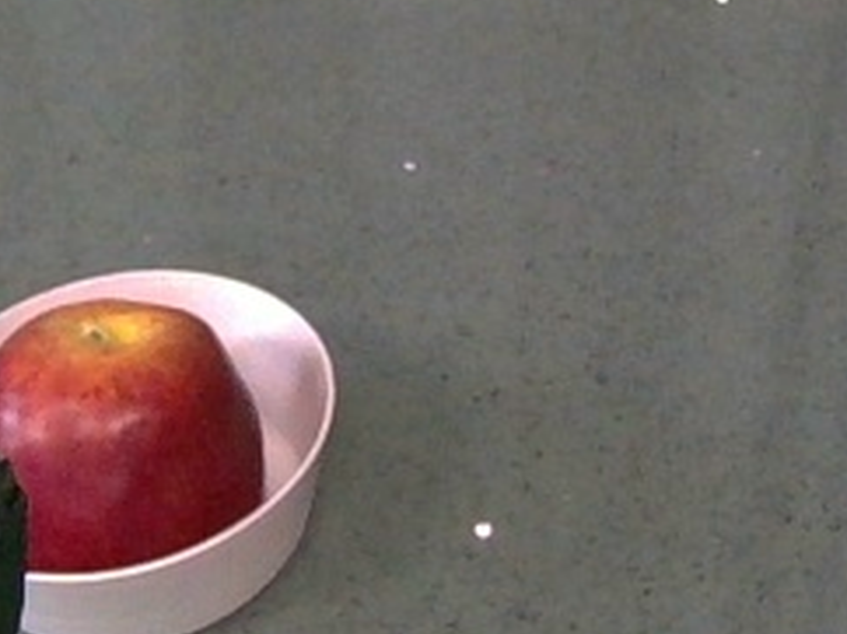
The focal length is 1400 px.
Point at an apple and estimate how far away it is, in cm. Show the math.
Pixel: (117, 404)
Endpoints: (47, 314), (177, 551)
Size in the image = √((177 - 47)² + (551 - 314)²) = 270 px
Actual size ≈ 7.1 cm
Distance = focal length · actual size / size in the image = 1400 · 7.1 / 270 = 36.8 cm
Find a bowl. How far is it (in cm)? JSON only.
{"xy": [148, 604], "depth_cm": 35.4}
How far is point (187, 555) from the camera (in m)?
0.349
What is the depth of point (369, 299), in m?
0.506
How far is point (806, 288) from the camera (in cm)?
50.9
